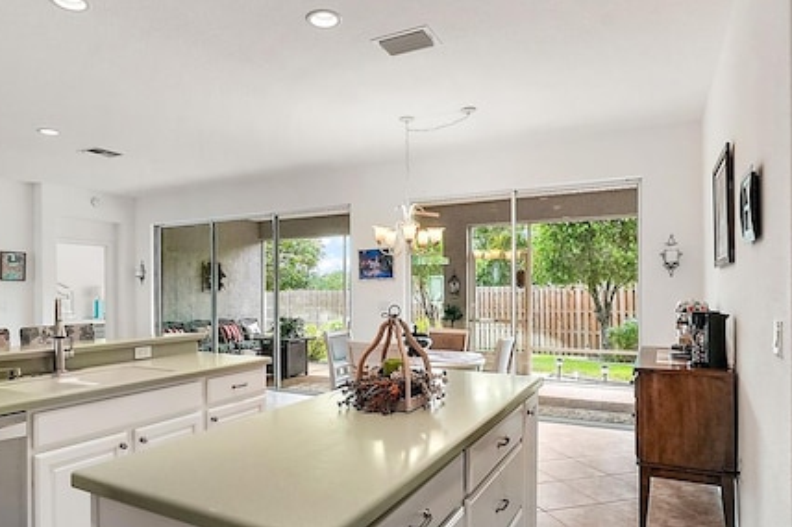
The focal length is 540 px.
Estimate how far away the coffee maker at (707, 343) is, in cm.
292.2
